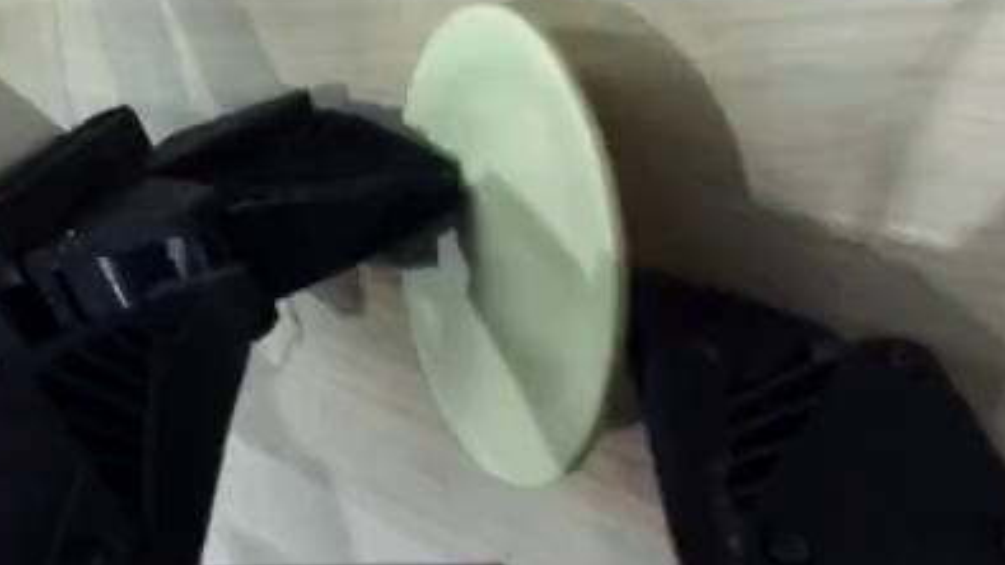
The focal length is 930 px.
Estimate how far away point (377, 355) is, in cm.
31.1
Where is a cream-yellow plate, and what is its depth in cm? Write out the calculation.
Location: (515, 301)
Edges: (510, 482), (518, 13)
Apparent size = sqrt((518 - 510)**2 + (482 - 13)**2) = 469 px
True size ~ 11.3 cm
Depth = focal length * true size / apparent size = 930 * 11.3 / 469 = 22.4 cm
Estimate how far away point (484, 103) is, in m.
0.226
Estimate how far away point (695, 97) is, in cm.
20.5
